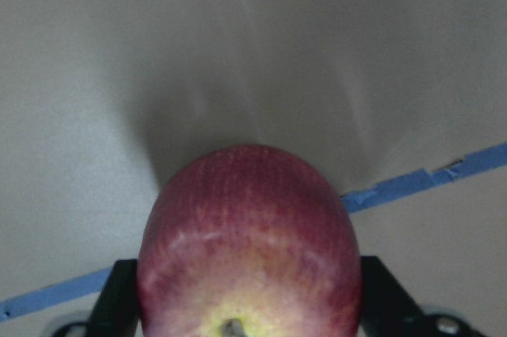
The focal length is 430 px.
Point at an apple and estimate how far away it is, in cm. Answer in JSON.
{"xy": [250, 257], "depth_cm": 12.5}
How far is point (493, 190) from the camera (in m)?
0.18
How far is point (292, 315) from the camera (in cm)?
12.6
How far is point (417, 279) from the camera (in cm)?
18.8
